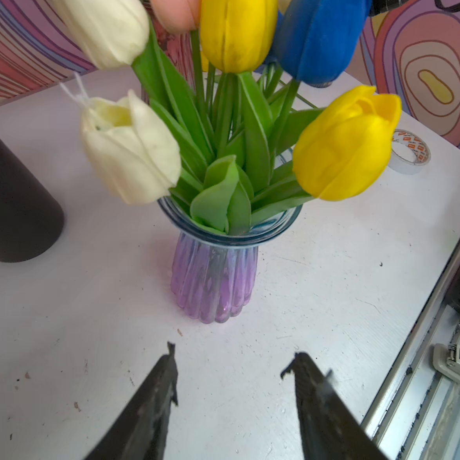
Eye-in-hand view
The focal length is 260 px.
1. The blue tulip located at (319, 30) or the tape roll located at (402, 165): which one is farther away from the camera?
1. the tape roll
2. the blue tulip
1.
